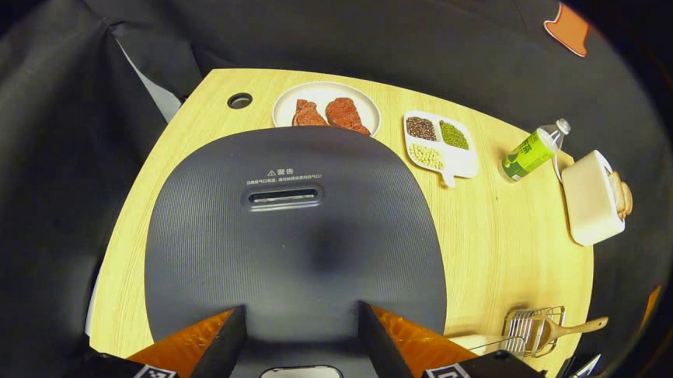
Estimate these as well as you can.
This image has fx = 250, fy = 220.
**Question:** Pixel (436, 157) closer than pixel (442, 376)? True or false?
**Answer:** False.

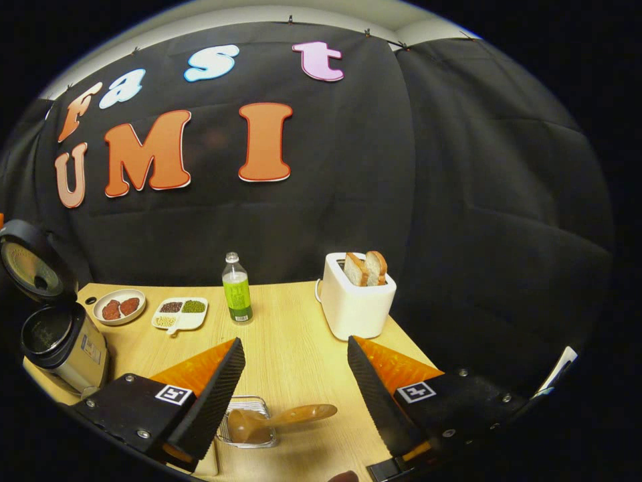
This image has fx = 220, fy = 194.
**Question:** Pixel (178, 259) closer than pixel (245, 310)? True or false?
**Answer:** False.

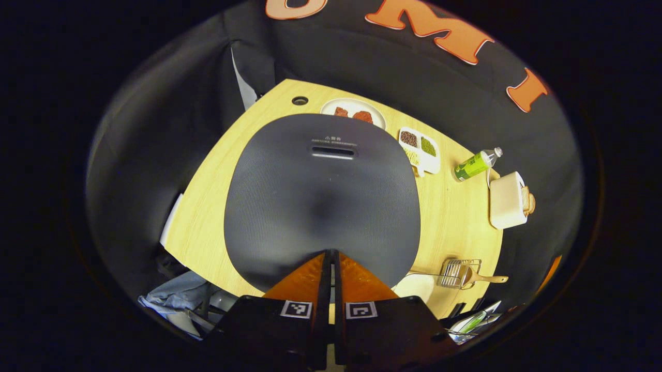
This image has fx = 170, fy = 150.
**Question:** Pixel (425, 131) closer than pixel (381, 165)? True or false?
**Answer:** False.

